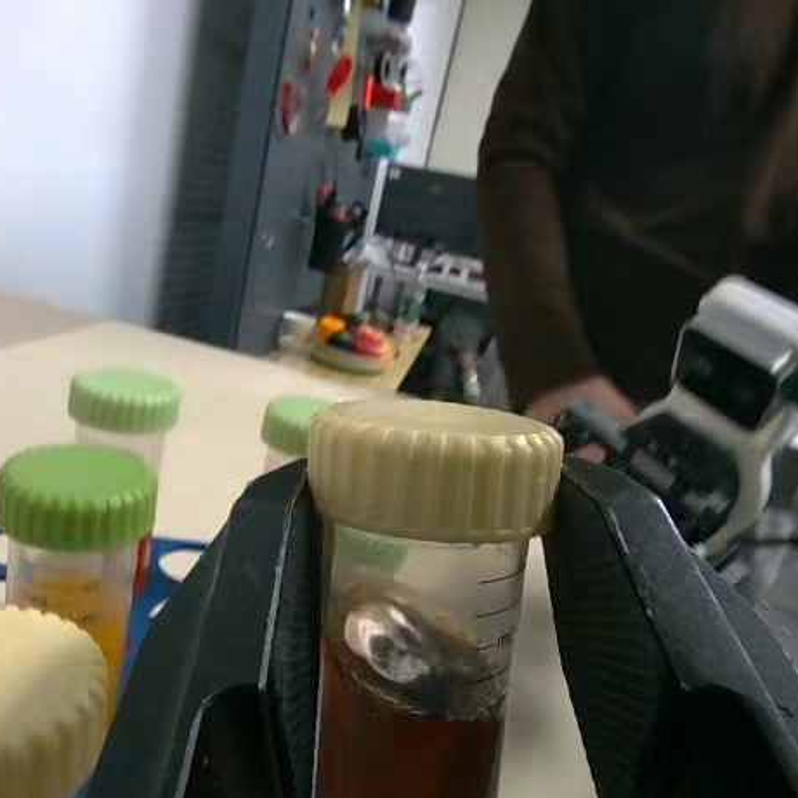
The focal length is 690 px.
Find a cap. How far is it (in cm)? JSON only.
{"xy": [418, 469], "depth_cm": 7.7}
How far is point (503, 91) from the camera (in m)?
0.739
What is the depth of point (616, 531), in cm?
7.1
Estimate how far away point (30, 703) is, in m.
0.095
